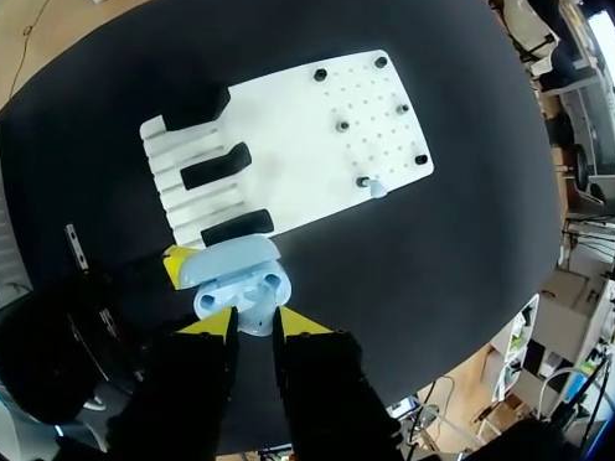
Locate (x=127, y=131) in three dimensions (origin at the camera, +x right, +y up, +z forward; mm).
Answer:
(-190, 106, 218)

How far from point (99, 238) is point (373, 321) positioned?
1.097ft

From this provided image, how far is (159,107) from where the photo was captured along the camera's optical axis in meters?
0.22

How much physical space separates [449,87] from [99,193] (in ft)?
1.50

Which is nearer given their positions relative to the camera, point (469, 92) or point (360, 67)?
point (360, 67)

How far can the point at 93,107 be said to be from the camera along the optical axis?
203mm

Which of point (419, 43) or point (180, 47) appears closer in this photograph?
point (180, 47)

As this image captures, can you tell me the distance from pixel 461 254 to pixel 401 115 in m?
0.20

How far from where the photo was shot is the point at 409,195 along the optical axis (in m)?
0.28

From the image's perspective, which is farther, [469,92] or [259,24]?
[469,92]

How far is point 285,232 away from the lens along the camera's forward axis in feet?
0.87

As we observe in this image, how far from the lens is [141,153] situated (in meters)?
0.23

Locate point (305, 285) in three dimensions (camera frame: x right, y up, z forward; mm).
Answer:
(-1, -59, 275)

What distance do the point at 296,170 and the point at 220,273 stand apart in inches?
6.42

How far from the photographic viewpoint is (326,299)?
11.11 inches

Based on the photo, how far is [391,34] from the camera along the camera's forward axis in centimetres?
25.5

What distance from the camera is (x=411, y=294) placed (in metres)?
0.30

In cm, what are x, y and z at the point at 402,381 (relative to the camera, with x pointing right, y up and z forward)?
(14.9, -22.2, 32.6)

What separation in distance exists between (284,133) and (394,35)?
8.27 inches

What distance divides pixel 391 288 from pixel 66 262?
399 millimetres

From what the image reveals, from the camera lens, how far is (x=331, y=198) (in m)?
0.26
